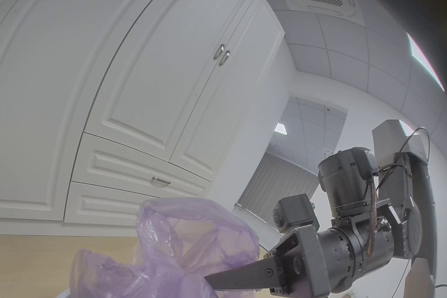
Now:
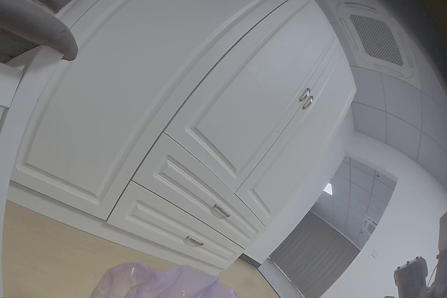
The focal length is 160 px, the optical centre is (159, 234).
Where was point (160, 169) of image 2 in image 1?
[92, 163]
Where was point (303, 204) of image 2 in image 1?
[255, 149]
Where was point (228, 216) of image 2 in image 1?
[169, 183]
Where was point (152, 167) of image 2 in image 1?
[84, 164]
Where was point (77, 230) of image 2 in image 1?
[43, 236]
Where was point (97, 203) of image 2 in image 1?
[50, 209]
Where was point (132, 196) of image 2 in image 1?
[76, 194]
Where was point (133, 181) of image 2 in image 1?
[72, 181]
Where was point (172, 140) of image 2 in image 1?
[93, 136]
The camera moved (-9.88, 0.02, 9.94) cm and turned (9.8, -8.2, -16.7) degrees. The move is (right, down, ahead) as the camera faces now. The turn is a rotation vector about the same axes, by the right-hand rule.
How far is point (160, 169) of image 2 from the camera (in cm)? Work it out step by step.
Same point in image 1: (92, 163)
Lens distortion: too large to triangulate
Estimated depth ≈ 50.1 cm
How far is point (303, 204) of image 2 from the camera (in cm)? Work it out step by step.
Same point in image 1: (255, 149)
Lens distortion: too large to triangulate
Estimated depth ≈ 171.9 cm
